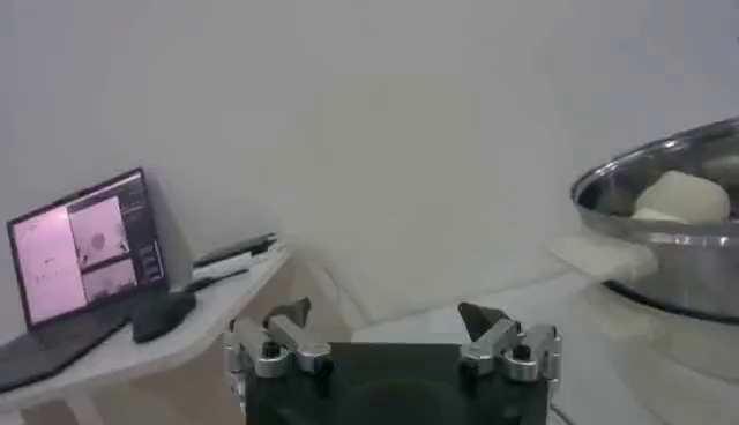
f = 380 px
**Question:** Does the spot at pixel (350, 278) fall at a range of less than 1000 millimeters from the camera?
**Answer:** yep

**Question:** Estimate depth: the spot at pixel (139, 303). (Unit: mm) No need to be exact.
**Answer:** 698 millimeters.

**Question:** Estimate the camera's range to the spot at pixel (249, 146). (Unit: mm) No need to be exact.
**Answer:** The spot at pixel (249, 146) sits about 737 millimeters away.

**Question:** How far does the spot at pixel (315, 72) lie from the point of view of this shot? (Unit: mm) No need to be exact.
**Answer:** It's roughly 682 millimeters from the lens.

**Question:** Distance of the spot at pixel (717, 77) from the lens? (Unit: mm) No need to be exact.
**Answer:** That's 558 millimeters.

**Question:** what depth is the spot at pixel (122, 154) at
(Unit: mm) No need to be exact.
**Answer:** That's 790 millimeters.

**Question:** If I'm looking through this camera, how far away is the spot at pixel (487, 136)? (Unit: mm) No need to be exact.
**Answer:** It's roughly 653 millimeters from the lens.

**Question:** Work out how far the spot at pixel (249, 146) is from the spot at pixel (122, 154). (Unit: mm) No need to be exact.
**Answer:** About 288 millimeters, straight-line.

